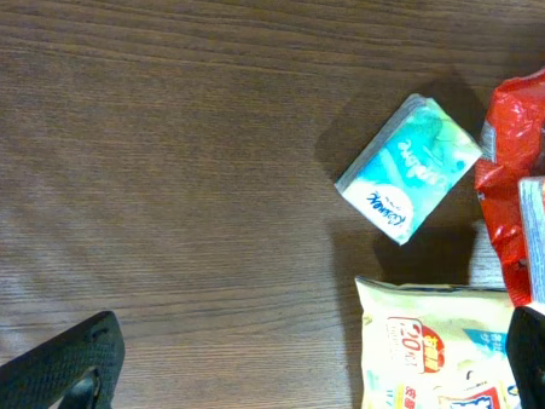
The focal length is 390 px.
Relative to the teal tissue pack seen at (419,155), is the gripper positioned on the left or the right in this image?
left
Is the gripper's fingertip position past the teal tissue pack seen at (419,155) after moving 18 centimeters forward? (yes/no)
Yes.
